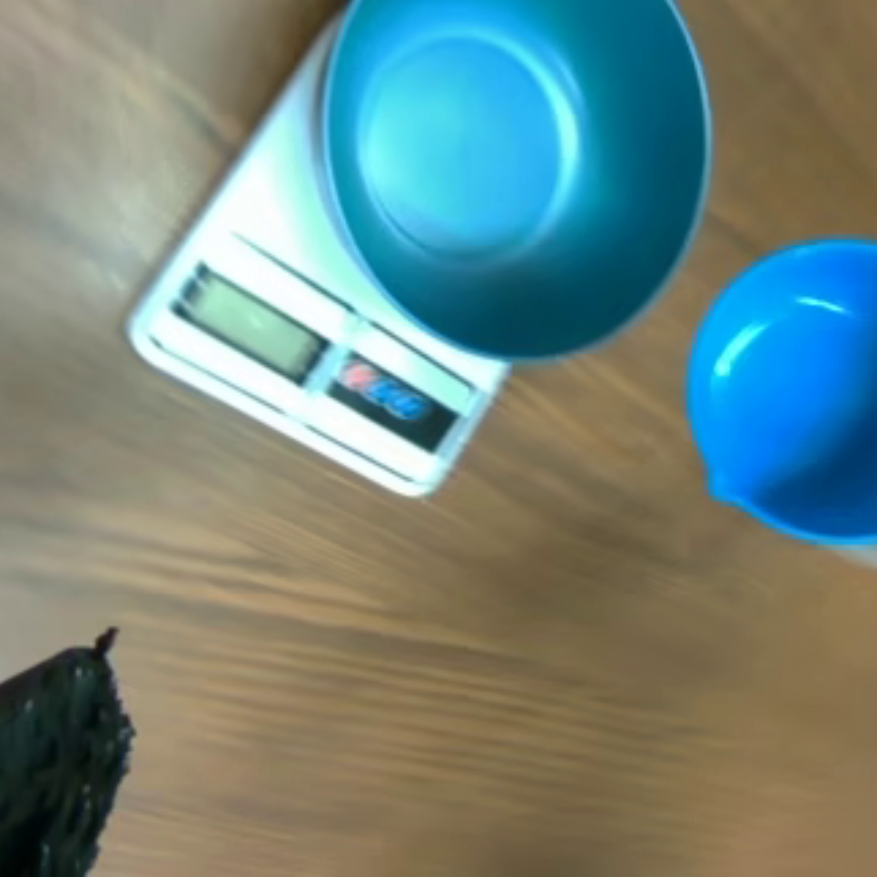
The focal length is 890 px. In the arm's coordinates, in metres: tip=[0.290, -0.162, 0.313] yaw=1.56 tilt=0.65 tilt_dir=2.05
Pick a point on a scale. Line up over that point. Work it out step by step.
Scale: at (268, 322)
Where the gripper would land: (116, 355)
Gap right in the picture ≈ 0.057 m
Gap up in the picture ≈ 0.013 m
Picture right, in the arm's axes = (cos(yaw), sin(yaw)) = (cos(1.56), sin(1.56)) = (0.011, 1.000)
Picture up, in the arm's axes = (-sin(yaw), cos(yaw)) = (-1.000, 0.011)
Move = gap right × picture right + gap up × picture up = 0.057 × (0.011, 1.000) + 0.013 × (-1.000, 0.011) = (-0.012, 0.057) m
New position = tip + move = (0.290, -0.162) + (-0.012, 0.057) = (0.278, -0.105) m
Distance to move = √((-0.012)² + 0.057²) = 0.058 m
Lined up before moving (within 0.02 m)? 0.058 ≥ 0.02, so no
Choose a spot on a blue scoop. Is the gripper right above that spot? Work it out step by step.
Blue scoop: at (842, 363)
Where the gripper would land: (116, 355)
Gap right in the picture ≈ 0.180 m
Gap up in the picture ≈ 0.012 m
Picture right, in the arm's axes = (cos(yaw), sin(yaw)) = (cos(1.56), sin(1.56)) = (0.011, 1.000)
Picture up, in the arm's axes = (-sin(yaw), cos(yaw)) = (-1.000, 0.011)
Move = gap right × picture right + gap up × picture up = 0.180 × (0.011, 1.000) + 0.012 × (-1.000, 0.011) = (-0.010, 0.180) m
New position = tip + move = (0.290, -0.162) + (-0.010, 0.180) = (0.280, 0.018) m
Distance to move = √((-0.010)² + 0.180²) = 0.180 m
Lined up (within 0.02 m)? 0.180 ≥ 0.02, so no
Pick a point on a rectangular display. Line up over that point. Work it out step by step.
Rectangular display: at (213, 306)
Where the gripper would land: (116, 355)
Gap right in the picture ≈ 0.036 m
Gap up in the picture ≈ 0.020 m
Picture right, in the arm's axes = (cos(yaw), sin(yaw)) = (cos(1.56), sin(1.56)) = (0.011, 1.000)
Picture up, in the arm's axes = (-sin(yaw), cos(yaw)) = (-1.000, 0.011)
Move = gap right × picture right + gap up × picture up = 0.036 × (0.011, 1.000) + 0.020 × (-1.000, 0.011) = (-0.020, 0.036) m
New position = tip + move = (0.290, -0.162) + (-0.020, 0.036) = (0.270, -0.126) m
Distance to move = √((-0.020)² + 0.036²) = 0.041 m
Lined up before moving (within 0.02 m)? 0.041 ≥ 0.02, so no
